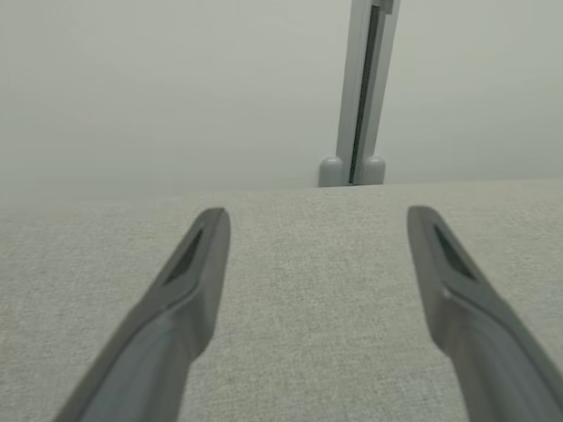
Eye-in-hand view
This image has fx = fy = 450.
**Is pixel column 82, row 345 nearer the camera than pixel column 281, row 164, or is it the reverse?**
pixel column 82, row 345

**What's farther from the viewpoint: pixel column 515, row 413 or pixel column 507, row 61?**
pixel column 507, row 61

**Given pixel column 242, row 289 and pixel column 219, row 45, return the one farther from the camera.**
pixel column 219, row 45

**i need the depth for pixel column 190, row 103
Answer in millimeters.**
658 mm

**What is the Euclidean distance between pixel column 242, row 289 and pixel column 190, row 103 in millimeters?**
440 mm

**How far is pixel column 281, row 164 away from pixel column 507, row 61 in millimeters?**
403 mm

**Between pixel column 82, row 345 and pixel column 219, row 45, what's the distance in millimeters?**
476 mm

